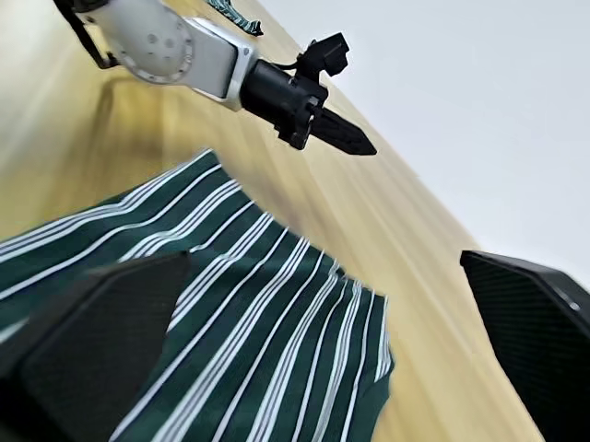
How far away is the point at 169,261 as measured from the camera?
80 millimetres

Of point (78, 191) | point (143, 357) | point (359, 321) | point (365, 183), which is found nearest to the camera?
point (143, 357)

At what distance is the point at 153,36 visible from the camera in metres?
0.21

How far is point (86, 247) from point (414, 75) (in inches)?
32.11

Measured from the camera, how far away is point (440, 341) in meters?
0.33

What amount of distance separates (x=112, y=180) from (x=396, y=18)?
33.16 inches

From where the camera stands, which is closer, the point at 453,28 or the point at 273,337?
the point at 273,337

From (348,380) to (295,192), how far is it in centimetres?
23.0

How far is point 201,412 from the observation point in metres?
0.14

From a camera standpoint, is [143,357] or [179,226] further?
[179,226]

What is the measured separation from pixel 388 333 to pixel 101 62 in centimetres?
37.5

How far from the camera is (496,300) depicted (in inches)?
3.01

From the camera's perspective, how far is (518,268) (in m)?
0.07

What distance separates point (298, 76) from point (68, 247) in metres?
0.23

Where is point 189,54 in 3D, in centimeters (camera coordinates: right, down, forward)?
(-9.3, -15.0, 23.0)

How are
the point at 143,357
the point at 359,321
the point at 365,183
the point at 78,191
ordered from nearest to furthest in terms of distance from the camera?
the point at 143,357
the point at 78,191
the point at 359,321
the point at 365,183

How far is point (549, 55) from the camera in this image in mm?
542

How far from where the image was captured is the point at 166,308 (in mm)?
80

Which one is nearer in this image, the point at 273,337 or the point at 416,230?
the point at 273,337

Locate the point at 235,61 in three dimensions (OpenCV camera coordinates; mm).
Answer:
(-58, -153, 243)

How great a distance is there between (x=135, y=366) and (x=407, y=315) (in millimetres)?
316

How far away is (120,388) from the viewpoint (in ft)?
0.20

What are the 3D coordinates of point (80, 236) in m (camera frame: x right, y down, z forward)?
(-0.125, -0.001, 0.157)
